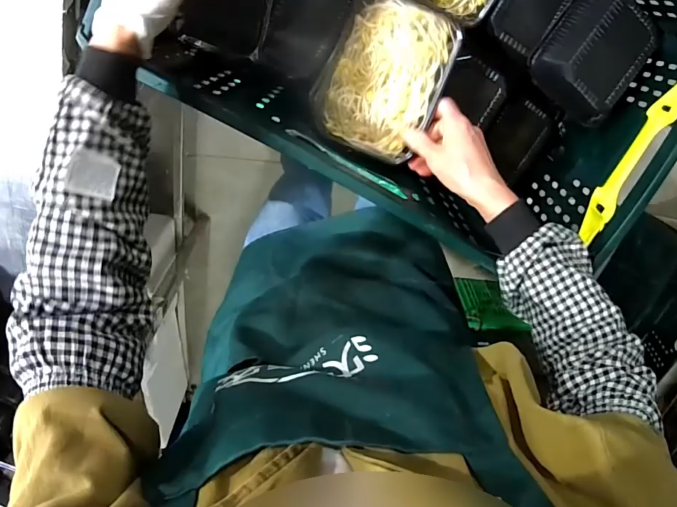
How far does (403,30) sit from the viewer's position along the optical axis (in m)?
0.433

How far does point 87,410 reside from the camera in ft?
0.748

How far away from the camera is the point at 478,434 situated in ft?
0.835

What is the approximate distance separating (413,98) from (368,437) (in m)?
0.360

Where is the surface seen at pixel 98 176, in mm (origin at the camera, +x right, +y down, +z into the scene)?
(-168, -54, 280)

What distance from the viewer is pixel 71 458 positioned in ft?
0.668

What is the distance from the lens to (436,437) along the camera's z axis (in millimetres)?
250

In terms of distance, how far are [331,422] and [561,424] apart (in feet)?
0.467

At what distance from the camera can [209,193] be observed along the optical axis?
4.750ft

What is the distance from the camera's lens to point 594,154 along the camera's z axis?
0.535 metres

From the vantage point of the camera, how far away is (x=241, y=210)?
165.2cm

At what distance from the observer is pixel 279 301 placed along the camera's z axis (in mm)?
526

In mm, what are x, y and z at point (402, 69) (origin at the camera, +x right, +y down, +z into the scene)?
(70, -197, 451)

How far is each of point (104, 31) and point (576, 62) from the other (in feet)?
1.551

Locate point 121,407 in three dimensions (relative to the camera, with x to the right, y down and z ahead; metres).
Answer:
(-0.136, 0.099, 0.251)
